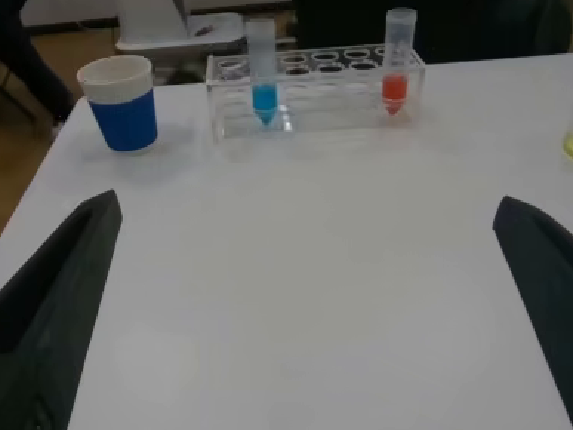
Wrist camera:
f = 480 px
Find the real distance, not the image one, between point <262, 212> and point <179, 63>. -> 72.6 inches
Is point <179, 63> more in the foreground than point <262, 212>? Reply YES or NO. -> NO
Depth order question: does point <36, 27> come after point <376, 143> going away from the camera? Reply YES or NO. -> YES
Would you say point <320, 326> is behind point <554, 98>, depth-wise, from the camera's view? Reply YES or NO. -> NO
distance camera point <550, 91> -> 24.2 inches
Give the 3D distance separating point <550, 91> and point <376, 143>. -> 10.1 inches
